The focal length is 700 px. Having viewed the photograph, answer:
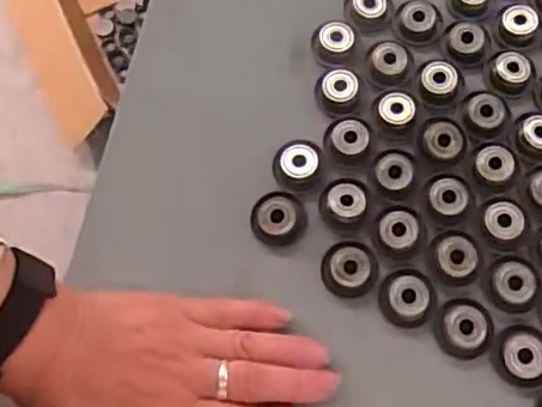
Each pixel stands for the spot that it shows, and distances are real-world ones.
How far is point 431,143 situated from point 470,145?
0.024 m

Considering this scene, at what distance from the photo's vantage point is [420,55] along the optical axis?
431 millimetres

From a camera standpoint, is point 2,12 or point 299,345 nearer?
point 299,345

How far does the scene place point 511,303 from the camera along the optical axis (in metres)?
0.386

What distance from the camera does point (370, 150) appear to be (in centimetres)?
41.6

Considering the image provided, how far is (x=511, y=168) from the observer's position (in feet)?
1.320

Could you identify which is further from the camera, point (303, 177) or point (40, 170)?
point (40, 170)

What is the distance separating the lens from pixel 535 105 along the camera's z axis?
41.8cm

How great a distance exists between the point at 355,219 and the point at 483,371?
0.349 ft

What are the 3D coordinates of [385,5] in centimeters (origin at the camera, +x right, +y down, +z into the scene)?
(7.5, -12.9, 43.9)

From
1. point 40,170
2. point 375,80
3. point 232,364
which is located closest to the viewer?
point 232,364

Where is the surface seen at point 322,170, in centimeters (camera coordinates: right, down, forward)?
(3.1, -2.0, 41.9)

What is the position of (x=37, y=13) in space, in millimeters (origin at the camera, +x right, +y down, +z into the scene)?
(-410, -337, 1242)

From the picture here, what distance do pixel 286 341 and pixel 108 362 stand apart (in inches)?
3.59

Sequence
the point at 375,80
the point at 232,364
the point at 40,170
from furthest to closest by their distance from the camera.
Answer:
the point at 40,170 > the point at 375,80 > the point at 232,364

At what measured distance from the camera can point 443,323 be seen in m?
0.390

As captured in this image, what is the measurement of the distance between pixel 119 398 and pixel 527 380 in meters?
0.210

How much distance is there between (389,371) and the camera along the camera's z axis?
1.282 ft

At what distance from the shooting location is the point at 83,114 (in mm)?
1154

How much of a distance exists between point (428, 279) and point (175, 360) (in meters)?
0.142

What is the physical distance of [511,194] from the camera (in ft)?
1.309

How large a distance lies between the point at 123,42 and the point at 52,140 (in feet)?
0.667

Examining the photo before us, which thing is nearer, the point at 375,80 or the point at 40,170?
the point at 375,80
